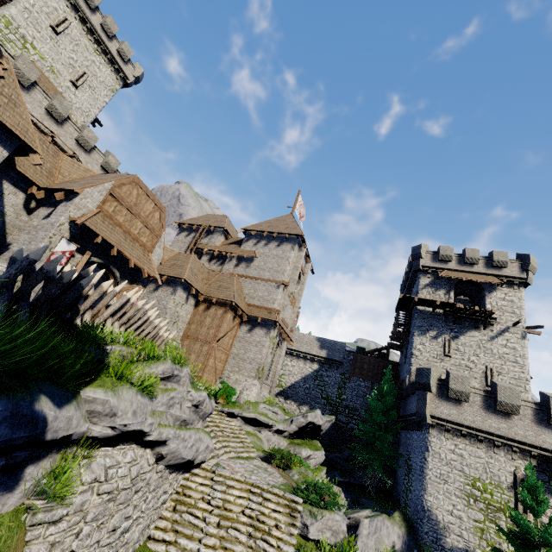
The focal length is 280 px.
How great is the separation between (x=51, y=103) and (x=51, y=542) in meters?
30.8

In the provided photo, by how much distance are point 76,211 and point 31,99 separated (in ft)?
59.2

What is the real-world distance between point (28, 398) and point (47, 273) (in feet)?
12.6

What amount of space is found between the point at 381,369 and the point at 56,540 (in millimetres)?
35213

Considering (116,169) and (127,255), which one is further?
(116,169)

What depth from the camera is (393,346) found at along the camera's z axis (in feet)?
116

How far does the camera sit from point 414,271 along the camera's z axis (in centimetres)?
3256

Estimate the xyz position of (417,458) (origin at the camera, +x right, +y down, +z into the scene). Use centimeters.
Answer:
(1094, 1415, 2141)

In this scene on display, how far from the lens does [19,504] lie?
5172mm

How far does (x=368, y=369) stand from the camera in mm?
35594

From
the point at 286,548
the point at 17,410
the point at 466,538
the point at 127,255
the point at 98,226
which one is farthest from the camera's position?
the point at 466,538

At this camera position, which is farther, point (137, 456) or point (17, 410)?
point (137, 456)

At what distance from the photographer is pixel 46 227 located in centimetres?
1285

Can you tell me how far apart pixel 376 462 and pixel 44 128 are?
40782 mm

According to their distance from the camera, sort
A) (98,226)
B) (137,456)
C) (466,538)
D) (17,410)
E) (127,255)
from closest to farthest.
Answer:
(17,410), (137,456), (98,226), (127,255), (466,538)

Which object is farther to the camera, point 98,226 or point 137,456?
point 98,226

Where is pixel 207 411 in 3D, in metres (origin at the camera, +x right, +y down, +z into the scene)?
(-3.19, 6.31, 12.82)

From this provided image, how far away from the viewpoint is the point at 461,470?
19.1 m

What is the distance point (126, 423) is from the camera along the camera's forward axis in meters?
7.06

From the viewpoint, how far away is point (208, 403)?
12703 mm

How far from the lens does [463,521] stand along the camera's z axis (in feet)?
58.8

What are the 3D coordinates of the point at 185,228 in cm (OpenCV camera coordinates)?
(-1063, -555, 3256)

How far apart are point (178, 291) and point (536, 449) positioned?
89.0 feet
